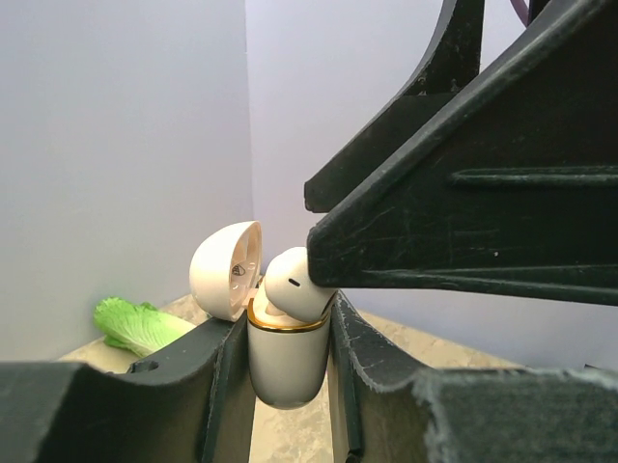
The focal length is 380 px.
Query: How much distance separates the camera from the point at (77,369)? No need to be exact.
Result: It's about 34 mm away.
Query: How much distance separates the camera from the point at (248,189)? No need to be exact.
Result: It's about 916 mm away.
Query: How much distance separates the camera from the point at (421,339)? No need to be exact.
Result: It's about 692 mm away.
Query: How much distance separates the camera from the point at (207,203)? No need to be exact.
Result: It's about 815 mm away.
